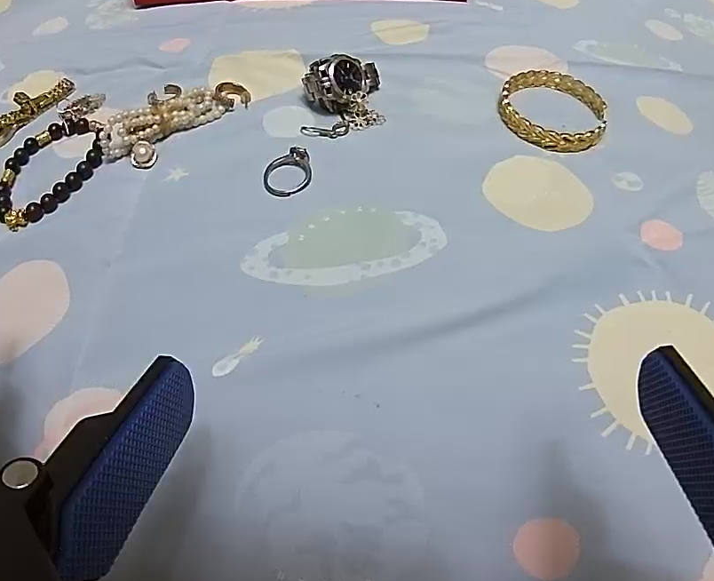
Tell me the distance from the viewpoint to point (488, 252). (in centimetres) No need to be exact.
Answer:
about 20 cm
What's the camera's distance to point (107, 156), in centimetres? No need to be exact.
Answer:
about 23 cm
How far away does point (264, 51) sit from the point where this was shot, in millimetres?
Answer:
about 286 mm
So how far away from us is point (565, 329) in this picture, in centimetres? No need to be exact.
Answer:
about 18 cm
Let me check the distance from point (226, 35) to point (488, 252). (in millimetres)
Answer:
about 215 mm
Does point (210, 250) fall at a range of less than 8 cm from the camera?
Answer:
no
